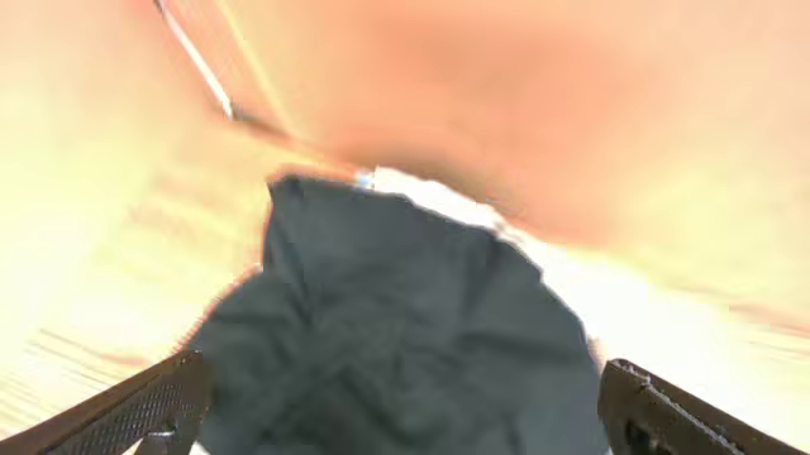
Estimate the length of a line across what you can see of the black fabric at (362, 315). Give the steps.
True span: about 25.2 cm
Endpoints: (210, 315), (573, 315)
Apparent span = 573 - 210 = 363 px
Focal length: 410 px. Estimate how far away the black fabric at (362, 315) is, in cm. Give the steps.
Distance = focal length * true span / apparent span = 410 * 25.2 / 363 = 28.5 cm
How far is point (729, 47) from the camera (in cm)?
18.1
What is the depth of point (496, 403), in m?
0.249
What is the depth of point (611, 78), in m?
0.219
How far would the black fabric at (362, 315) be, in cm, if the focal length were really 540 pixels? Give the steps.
Distance = focal length * true span / apparent span = 540 * 25.2 / 363 = 37.5 cm
